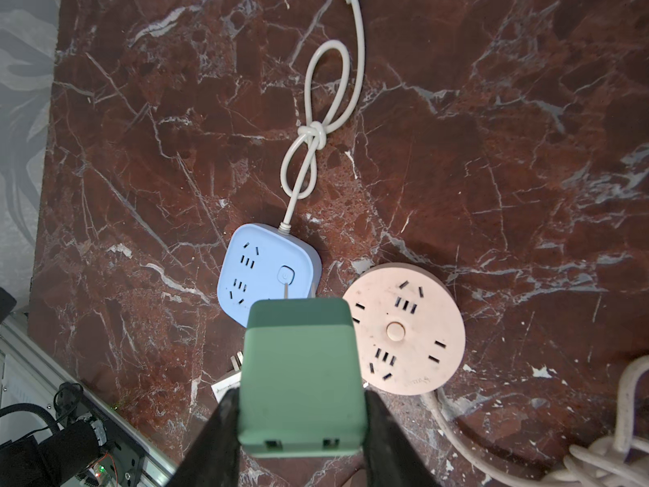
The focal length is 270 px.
* **lens-to-green plug at 299,350 distance:** 93 millimetres
* **the spot at 32,328 distance from viewpoint:** 456 millimetres
* **closer: the spot at 494,365 or the spot at 197,456:** the spot at 197,456
